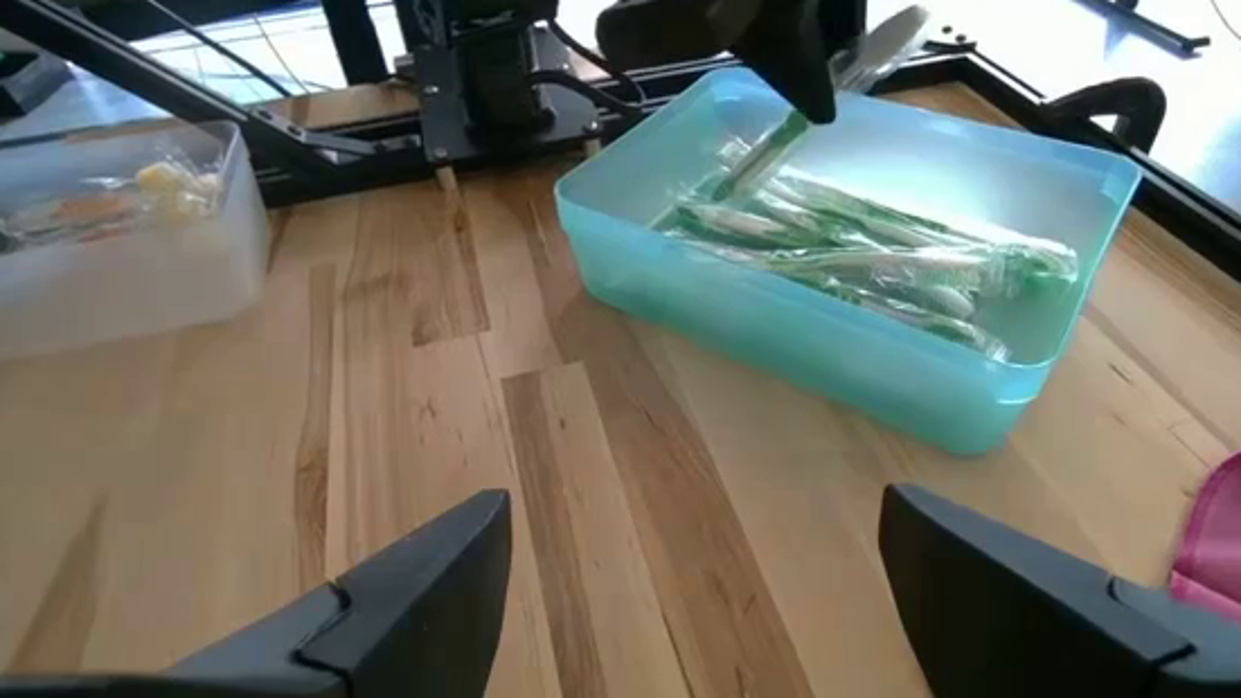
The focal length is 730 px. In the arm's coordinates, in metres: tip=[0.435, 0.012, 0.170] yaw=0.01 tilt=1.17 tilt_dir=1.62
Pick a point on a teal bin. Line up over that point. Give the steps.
Teal bin: pixel (924, 160)
Where the gripper would land: below the image
Gap right in the image: about 0.146 m
Gap up in the image: about 0.346 m
Image right, in the arm's axes = (cos(yaw), sin(yaw)) = (cos(0.01), sin(0.01)) = (1.000, 0.010)
Image up, in the arm's axes = (-sin(yaw), cos(yaw)) = (-0.010, 1.000)
Move = gap right * image right + gap up * image up = 0.146 * (1.000, 0.010) + 0.346 * (-0.010, 1.000) = (0.143, 0.347) m
New position = tip + move = (0.435, 0.012) + (0.143, 0.347) = (0.578, 0.359) m
Distance to move = sqrt(0.143^2 + 0.347^2) = 0.375 m
Lined up before moving (within 0.02 m)? 0.375 >= 0.02, so no
